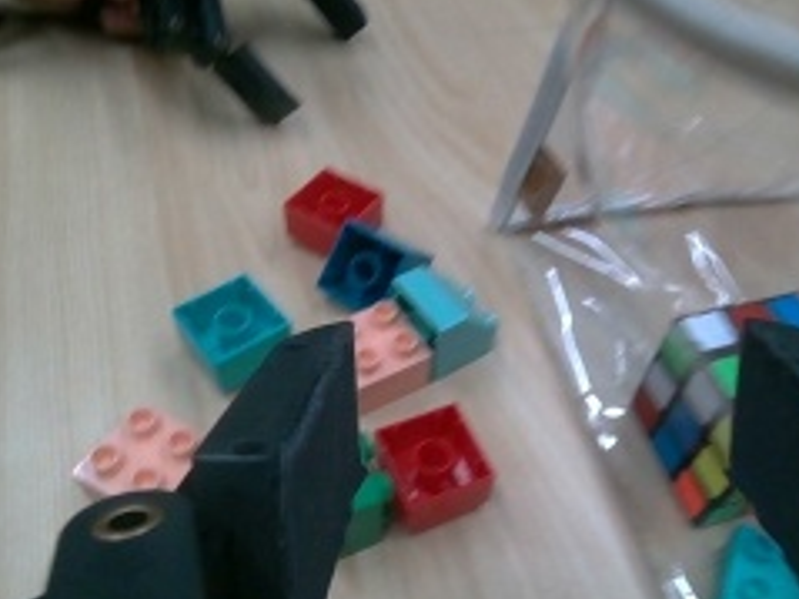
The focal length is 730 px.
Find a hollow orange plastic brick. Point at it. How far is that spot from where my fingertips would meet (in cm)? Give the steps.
Where the fingertips would meet: at (544, 364), depth ≈ 11.2 cm
Hollow orange plastic brick: at (392, 349), depth ≈ 27.0 cm
Forward = object depth − fingertip depth = 27.0 − 11.2 = 15.8 cm
Right of the fingertips ≈ -4.4 cm
Down from the fingertips ≈ 0.4 cm
Total distance = √(forward² + right² + down²) = √(15.8² + (-4.4)² + 0.4²) = 16.4 cm
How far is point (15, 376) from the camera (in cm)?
26.5
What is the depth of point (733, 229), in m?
0.374
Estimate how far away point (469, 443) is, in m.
0.247
